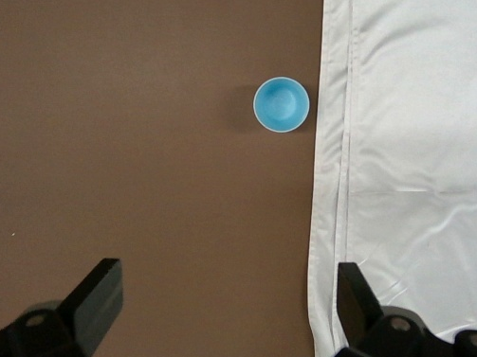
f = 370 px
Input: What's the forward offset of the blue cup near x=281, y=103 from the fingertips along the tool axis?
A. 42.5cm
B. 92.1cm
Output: A.
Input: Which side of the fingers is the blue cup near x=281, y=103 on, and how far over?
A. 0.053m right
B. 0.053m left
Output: A.
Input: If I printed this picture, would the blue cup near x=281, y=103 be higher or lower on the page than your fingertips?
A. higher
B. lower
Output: A.
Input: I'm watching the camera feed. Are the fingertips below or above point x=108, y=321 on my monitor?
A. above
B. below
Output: A.
